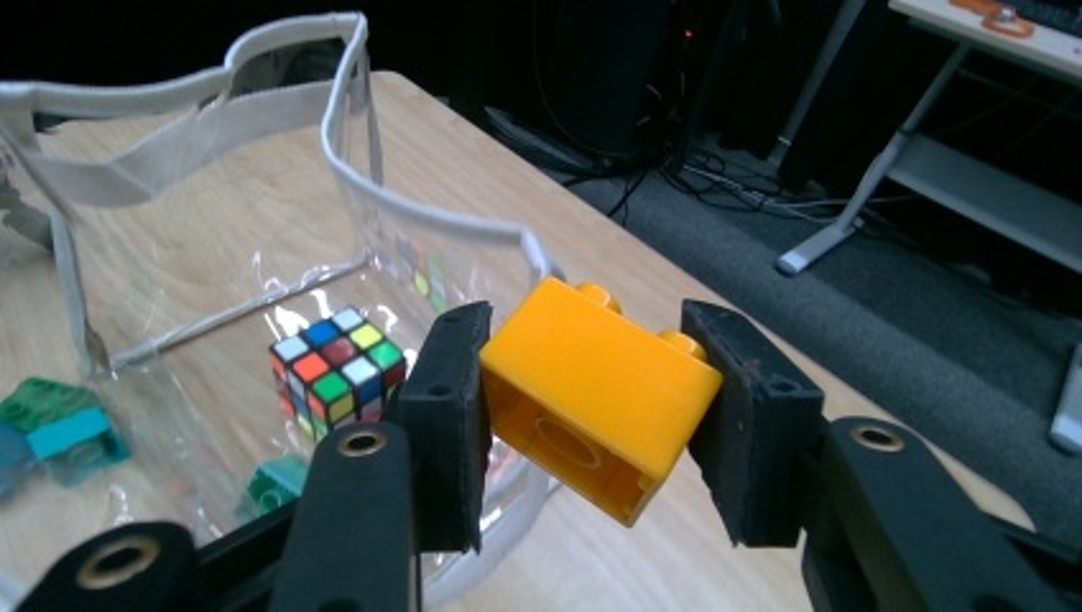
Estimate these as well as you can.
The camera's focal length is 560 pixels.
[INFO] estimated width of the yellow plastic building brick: 32 mm
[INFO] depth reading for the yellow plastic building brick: 82 mm
